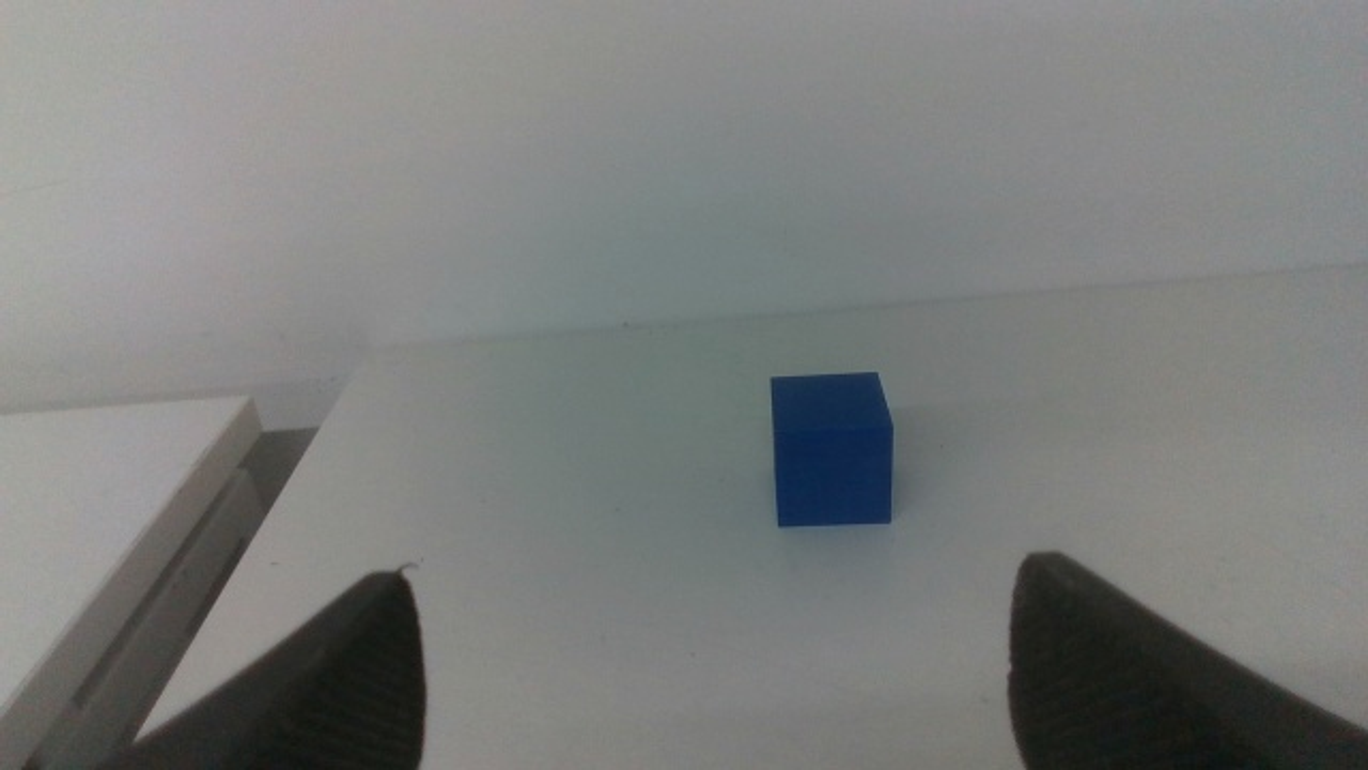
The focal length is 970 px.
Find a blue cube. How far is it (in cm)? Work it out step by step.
Location: (832, 452)
Edge pixels: (831, 375), (835, 525)
Apparent size = √((835 − 831)² + (525 − 375)²) = 150 px
Real size ≈ 6.7 cm
Depth = focal length × real size / apparent size = 970 × 6.7 / 150 = 43.3 cm
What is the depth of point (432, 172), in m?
0.590
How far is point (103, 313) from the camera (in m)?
0.630
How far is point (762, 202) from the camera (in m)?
0.602
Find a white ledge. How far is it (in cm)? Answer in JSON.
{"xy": [107, 537], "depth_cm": 47.4}
